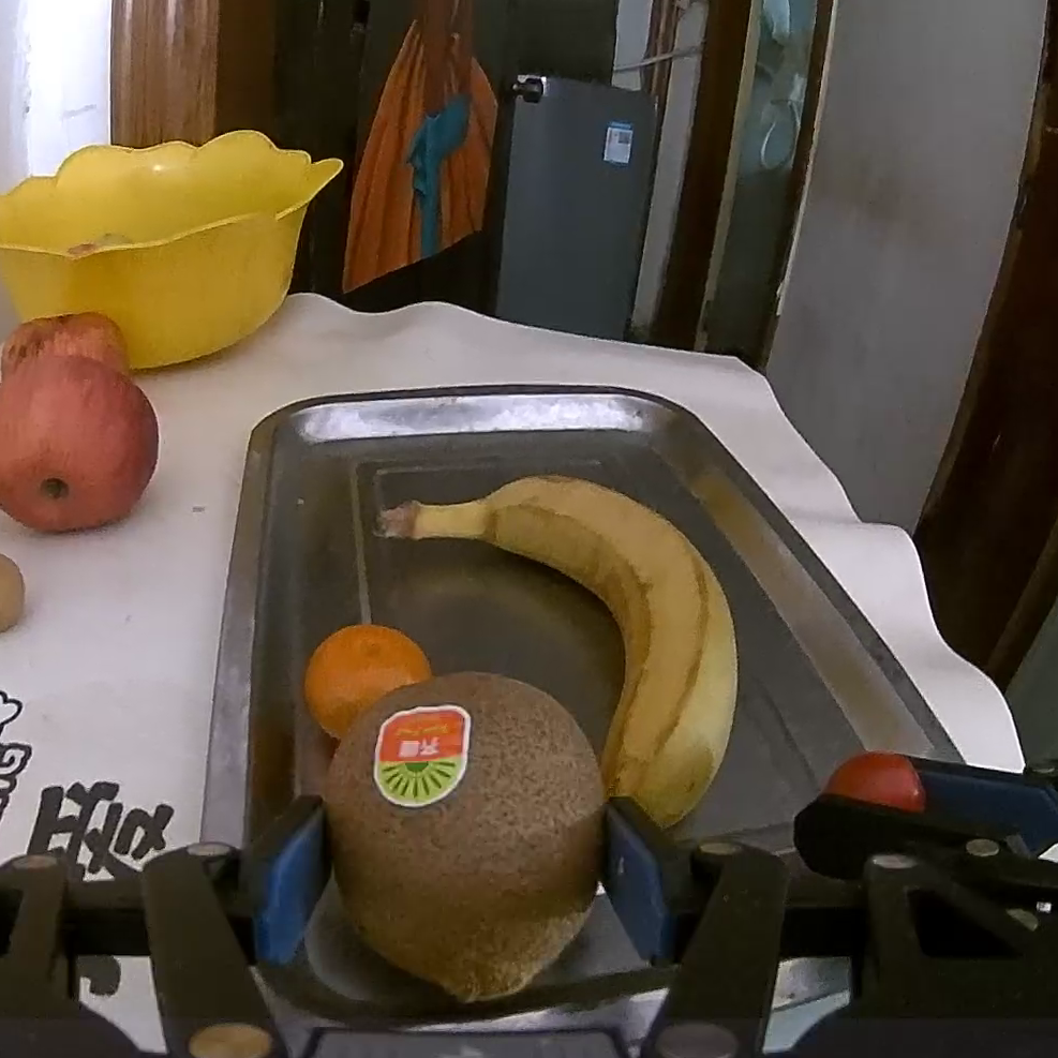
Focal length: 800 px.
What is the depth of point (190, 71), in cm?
41.3
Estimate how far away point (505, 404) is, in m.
0.362
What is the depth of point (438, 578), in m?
0.271
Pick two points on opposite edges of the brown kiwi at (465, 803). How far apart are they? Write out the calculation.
Actual span: about 6.2 cm
Edge pixels: (450, 674), (489, 997)
Span in pixels = sqrt((489 - 450)^2 + (997 - 674)^2) = 325 px
